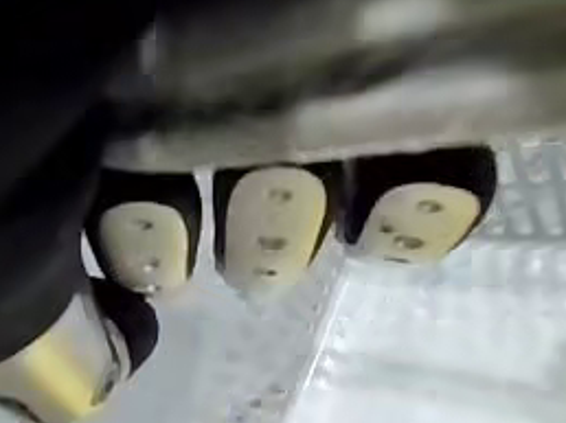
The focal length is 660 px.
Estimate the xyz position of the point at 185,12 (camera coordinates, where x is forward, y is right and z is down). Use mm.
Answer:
(66, -10, -19)

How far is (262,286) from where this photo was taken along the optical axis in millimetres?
110

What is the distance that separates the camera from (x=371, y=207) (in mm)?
97

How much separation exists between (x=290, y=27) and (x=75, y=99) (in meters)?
0.021

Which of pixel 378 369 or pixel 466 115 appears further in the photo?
pixel 378 369

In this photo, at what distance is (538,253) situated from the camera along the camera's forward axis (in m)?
0.345

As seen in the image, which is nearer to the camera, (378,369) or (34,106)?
(34,106)

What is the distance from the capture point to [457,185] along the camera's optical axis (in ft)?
0.309

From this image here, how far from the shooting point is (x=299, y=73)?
66mm

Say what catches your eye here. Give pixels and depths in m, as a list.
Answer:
- silver handle (551, 1): 0.056 m

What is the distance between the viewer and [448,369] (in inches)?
13.11

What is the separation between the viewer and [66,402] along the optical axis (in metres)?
0.098

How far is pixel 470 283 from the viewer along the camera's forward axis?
0.351 metres

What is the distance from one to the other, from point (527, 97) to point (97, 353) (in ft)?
0.216

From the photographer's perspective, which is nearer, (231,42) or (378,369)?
(231,42)

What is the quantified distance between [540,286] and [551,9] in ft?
0.992

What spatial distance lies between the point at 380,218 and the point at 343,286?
28.0 centimetres

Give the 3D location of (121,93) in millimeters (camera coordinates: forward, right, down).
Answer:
(71, -17, -13)
